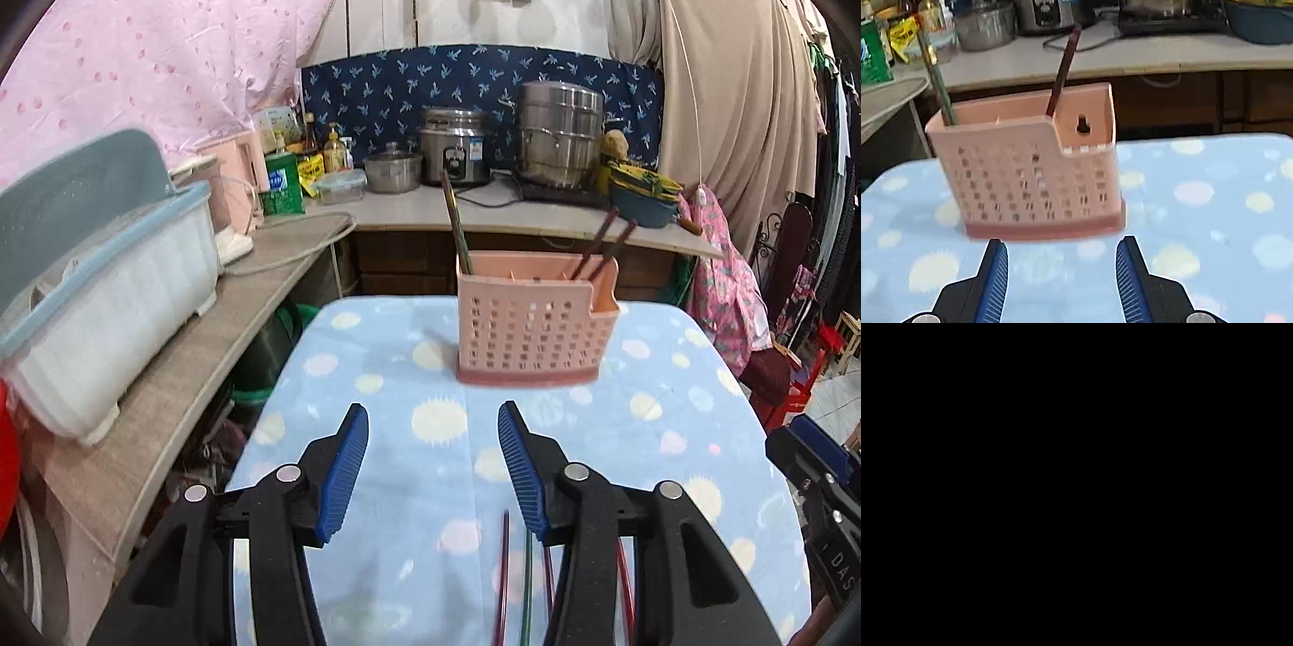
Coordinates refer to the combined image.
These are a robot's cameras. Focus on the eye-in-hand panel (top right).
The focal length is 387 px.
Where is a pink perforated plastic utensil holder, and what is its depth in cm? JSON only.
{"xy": [1034, 173], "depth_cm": 38.1}
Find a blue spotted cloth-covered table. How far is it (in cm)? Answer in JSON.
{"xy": [1245, 273], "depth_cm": 32.3}
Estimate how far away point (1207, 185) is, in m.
0.450
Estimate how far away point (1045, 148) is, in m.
0.364
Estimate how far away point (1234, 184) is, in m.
0.439
